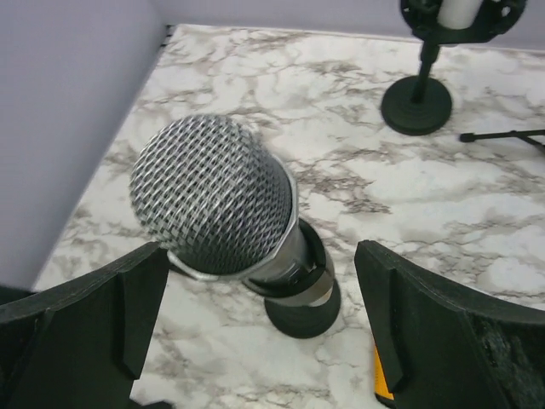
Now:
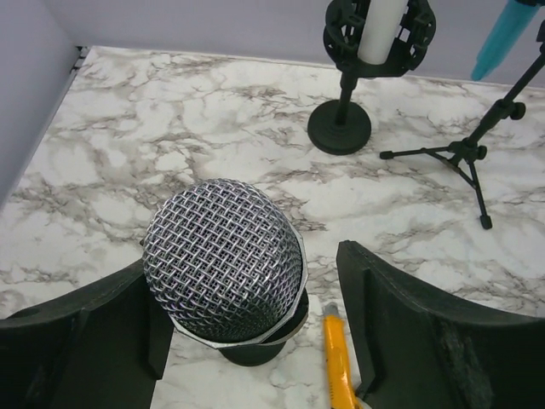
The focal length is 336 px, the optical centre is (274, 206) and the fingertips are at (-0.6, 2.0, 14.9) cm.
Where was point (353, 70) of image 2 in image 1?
[431, 35]
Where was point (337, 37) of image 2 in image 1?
[414, 0]
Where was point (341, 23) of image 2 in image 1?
out of view
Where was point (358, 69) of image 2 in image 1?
[437, 34]
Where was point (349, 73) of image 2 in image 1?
[427, 40]
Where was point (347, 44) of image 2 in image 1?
[423, 6]
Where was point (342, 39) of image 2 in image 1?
[419, 1]
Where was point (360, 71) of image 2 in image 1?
[439, 36]
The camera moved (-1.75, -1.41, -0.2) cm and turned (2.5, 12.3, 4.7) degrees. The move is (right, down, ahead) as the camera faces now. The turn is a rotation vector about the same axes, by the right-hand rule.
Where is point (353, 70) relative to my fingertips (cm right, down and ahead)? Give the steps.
In image 1: (431, 35)
Lens distortion: small
Without the rotation = (431, 35) rotated by (-2.5, -12.3, -4.7) degrees = (336, 55)
Parallax in x = 336 - 353 = -17 px
Pixels from centre = 336 - 274 = 62 px
Depth = (focal length · move right - pixels from centre · move ahead) / parallax = (336 · (-1.75) - 62 · (-0.2)) / (-17) = (-588 - (-12.4)) / (-17) = -575.6 / (-17) = 33.9 cm
Right of the camera ≈ 8.1 cm
Down from the camera ≈ -13.8 cm
From the fingertips = (right, down, depth) - fingertips = (8.1, -13.8, 33.9) - (-0.6, 2.0, 14.9) = (8.7, -15.8, 19.0) cm
Between the fingers? no
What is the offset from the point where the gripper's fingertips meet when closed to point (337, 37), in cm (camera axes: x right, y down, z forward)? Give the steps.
In image 1: (414, 0)
Lens distortion: small
Without the rotation = (414, 0) rotated by (-2.5, -12.3, -4.7) degrees = (318, 23)
Parallax in x = 318 - 337 = -19 px
Pixels from centre = 318 - 274 = 44 px
Depth = (focal length · move right - pixels from centre · move ahead) / parallax = (336 · (-1.75) - 44 · (-0.2)) / (-19) = (-588 - (-8.8)) / (-19) = -579.2 / (-19) = 30.5 cm
Right of the camera ≈ 5.8 cm
Down from the camera ≈ -15.5 cm
From the fingertips = (right, down, depth) - fingertips = (5.8, -15.5, 30.5) - (-0.6, 2.0, 14.9) = (6.4, -17.5, 15.6) cm
Between the fingers? no
